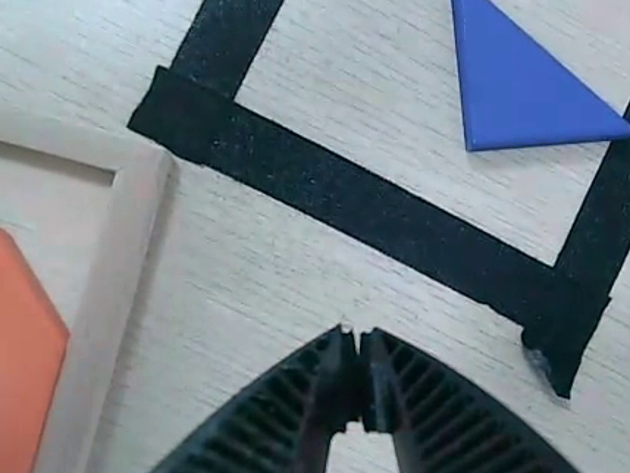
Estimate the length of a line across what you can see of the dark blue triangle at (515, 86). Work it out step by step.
Real size ≈ 3.4 cm
Opposite edges: (465, 143), (547, 50)
Size in the image = √((547 - 465)² + (143 - 50)²) = 124 px
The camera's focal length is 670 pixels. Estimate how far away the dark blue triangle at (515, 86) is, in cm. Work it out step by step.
Distance from the camera = focal length · real size / size in the image = 670 · 3.4 / 124 = 18.4 cm
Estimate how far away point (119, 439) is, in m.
0.176
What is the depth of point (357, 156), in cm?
18.5
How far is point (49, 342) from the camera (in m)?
0.170
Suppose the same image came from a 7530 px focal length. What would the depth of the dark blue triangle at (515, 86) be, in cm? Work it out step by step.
Distance from the camera = focal length · real size / size in the image = 7530 · 3.4 / 124 = 206.5 cm
